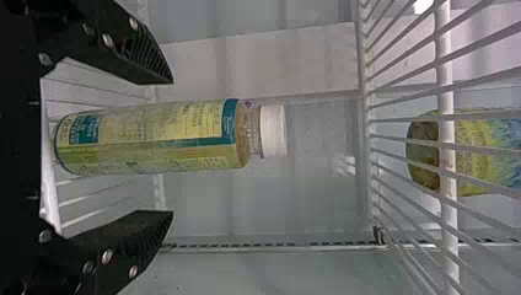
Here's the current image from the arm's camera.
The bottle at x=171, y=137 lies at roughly 19.1 centimeters from the camera.
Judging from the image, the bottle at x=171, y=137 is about 17.9 centimeters long.
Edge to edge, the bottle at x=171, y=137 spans 5.2 centimeters.
